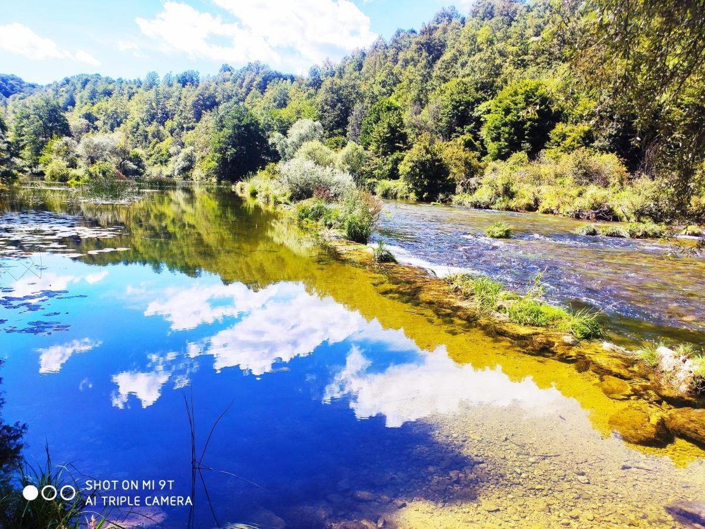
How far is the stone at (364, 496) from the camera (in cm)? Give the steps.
Opposite edges: (354, 494), (375, 497)
Real span ≈ 19.0 cm
Span in pixels = √((375 − 354)² + (497 − 494)²) = 21 px
Focal length ≈ 370 px
Depth = focal length × real span ÷ span in pixels = 370 × 19.0 ÷ 21 = 334.8 cm
